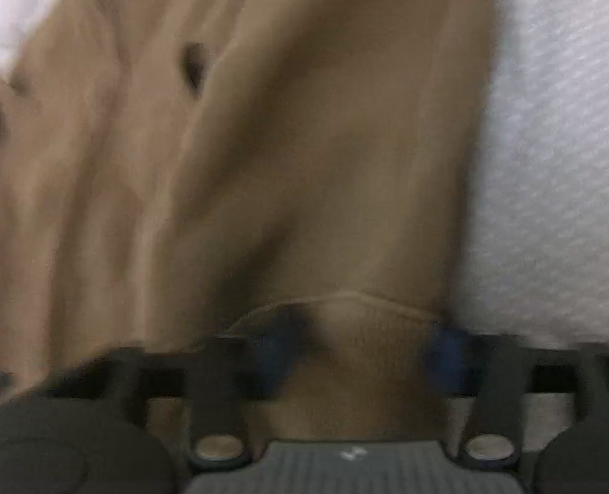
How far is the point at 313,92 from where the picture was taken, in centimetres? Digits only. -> 15.1
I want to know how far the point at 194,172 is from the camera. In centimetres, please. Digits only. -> 15.3
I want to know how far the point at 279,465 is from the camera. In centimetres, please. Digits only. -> 5.7
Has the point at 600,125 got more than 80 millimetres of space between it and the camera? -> Yes
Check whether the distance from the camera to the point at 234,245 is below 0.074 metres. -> No
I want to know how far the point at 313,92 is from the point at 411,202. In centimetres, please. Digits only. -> 5.3
